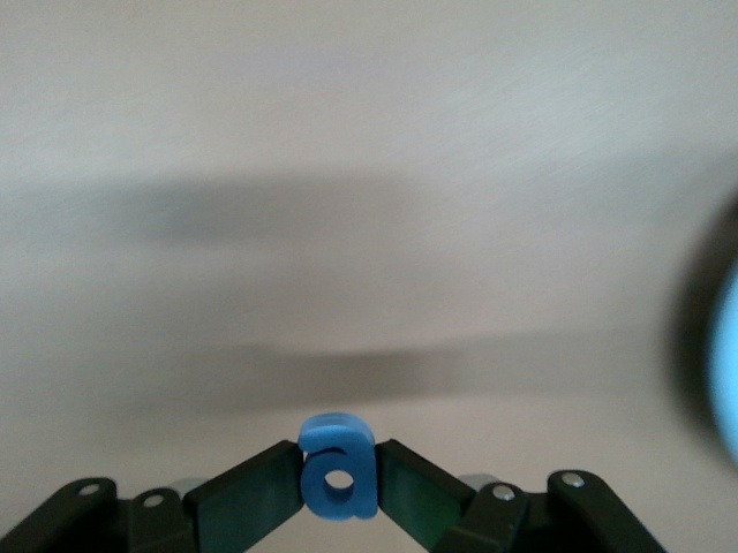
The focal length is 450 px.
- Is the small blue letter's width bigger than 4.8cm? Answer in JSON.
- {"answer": false}
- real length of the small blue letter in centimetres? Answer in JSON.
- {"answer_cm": 3.2}
